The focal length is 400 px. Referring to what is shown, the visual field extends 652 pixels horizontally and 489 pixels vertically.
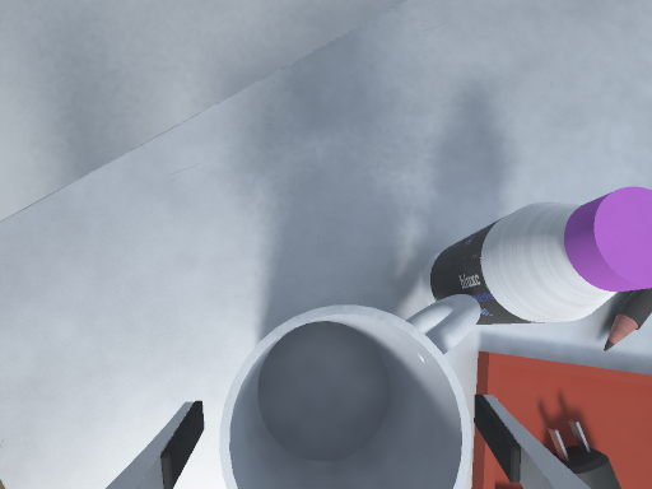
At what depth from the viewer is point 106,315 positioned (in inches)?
8.66

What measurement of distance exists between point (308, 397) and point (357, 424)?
3.0cm

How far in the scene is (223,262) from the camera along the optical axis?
231 mm

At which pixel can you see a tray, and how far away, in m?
(562, 399), 0.227 m

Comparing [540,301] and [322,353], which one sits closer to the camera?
[540,301]

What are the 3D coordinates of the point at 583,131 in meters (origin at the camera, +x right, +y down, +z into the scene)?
(0.176, -0.077, 0.270)

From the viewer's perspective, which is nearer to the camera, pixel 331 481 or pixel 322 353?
pixel 331 481

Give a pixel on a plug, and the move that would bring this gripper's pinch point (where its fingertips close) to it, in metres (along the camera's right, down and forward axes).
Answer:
(585,460), offset (0.128, 0.063, 0.089)

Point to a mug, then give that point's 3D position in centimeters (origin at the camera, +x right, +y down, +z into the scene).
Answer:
(352,403), at (1.4, 8.7, 21.7)

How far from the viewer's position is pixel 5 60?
109.7 centimetres

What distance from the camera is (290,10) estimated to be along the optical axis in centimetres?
120.6

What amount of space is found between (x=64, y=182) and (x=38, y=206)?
0.971 m

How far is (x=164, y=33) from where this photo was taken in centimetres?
115.5

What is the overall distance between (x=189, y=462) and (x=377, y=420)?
0.102 meters

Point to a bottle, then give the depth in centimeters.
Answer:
[549, 260], 13.2 centimeters

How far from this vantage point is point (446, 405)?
0.453 ft

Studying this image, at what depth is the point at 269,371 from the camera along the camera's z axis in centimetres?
21.7

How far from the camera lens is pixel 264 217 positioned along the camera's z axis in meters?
0.239

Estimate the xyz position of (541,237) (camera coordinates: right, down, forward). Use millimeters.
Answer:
(74, -2, 136)

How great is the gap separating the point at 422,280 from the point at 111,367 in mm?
182

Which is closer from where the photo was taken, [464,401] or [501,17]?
[464,401]
